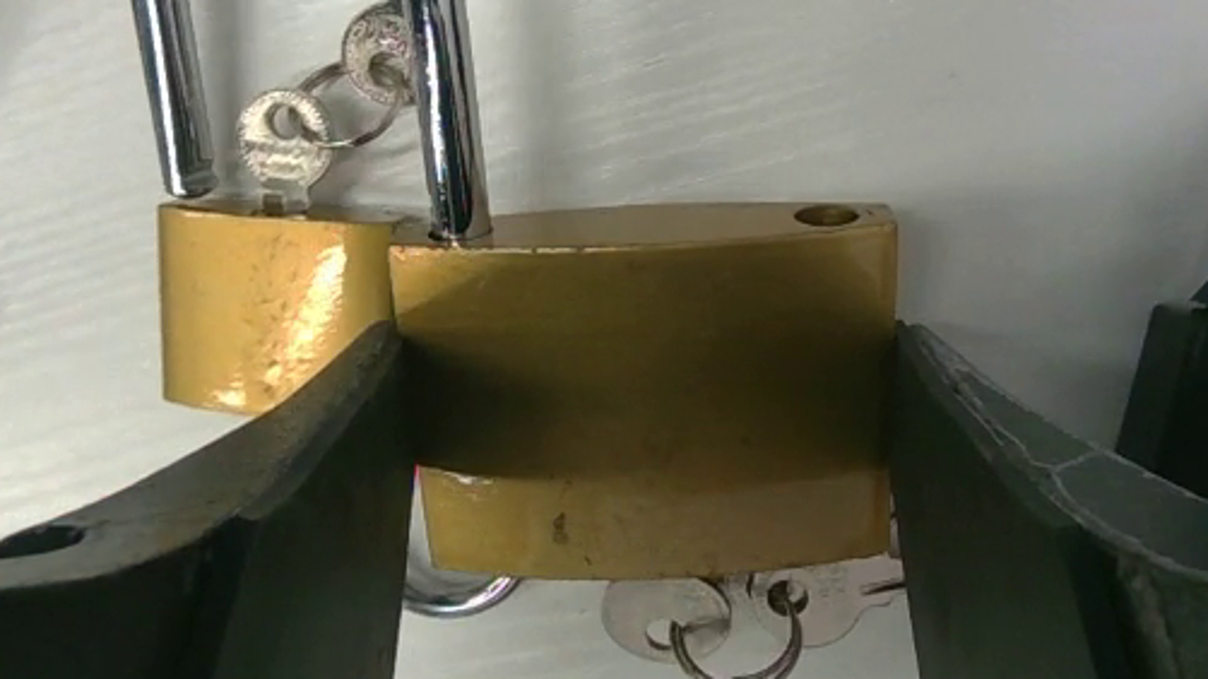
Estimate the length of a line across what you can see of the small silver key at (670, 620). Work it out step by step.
Physical span ≈ 2.0 cm
Edge pixels: (605, 623), (730, 619)
Span in the image = √((730 - 605)² + (623 - 619)²) = 125 px
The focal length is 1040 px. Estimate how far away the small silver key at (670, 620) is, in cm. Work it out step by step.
Distance = focal length · physical span / span in the image = 1040 · 2.0 / 125 = 16.6 cm
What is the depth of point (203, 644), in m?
0.07
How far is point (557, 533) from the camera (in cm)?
13.8
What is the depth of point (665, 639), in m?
0.17
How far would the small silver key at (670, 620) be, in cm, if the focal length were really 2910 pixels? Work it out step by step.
Distance = focal length · physical span / span in the image = 2910 · 2.0 / 125 = 46.6 cm
